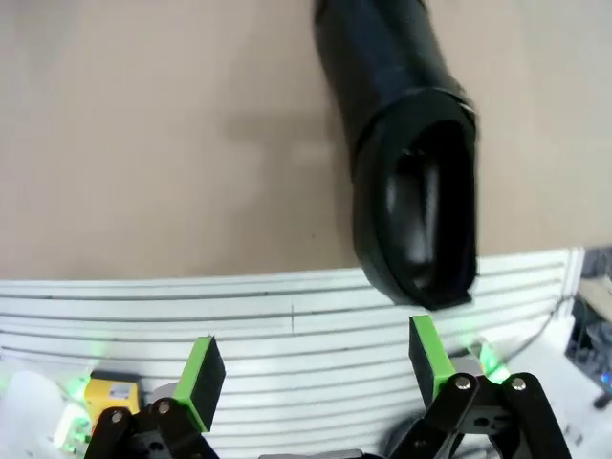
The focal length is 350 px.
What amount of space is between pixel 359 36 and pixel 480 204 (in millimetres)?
179

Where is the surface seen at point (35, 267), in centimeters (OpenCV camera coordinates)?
(-22.6, 2.6, 22.3)

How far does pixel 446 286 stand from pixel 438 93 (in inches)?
4.29

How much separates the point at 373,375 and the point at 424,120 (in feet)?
1.365

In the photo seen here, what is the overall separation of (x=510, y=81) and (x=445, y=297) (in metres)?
0.210

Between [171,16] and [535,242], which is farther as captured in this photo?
[535,242]

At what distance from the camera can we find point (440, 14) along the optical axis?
22.8 cm

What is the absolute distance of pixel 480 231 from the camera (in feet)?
0.930

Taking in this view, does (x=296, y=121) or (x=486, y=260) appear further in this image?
(x=486, y=260)

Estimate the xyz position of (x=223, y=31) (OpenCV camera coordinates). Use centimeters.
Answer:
(-6.0, -14.2, 20.7)

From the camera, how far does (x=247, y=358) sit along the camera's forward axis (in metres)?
0.434

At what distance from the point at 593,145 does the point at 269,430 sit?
1.931 feet

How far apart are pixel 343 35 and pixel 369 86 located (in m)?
0.045

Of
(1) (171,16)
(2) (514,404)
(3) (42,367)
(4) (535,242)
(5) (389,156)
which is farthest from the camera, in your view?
(3) (42,367)

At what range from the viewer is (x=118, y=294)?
15.05 inches

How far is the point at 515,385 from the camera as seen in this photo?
0.085m

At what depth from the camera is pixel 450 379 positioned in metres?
0.094

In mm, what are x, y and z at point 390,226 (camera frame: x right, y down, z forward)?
(43, -5, 179)

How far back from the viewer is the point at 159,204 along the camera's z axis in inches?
9.09

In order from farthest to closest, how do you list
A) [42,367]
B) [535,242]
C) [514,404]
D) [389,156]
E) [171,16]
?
[42,367] → [535,242] → [171,16] → [389,156] → [514,404]

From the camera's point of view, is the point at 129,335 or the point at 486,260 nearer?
the point at 129,335

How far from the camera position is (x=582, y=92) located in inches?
10.58

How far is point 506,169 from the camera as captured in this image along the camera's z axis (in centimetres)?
27.3
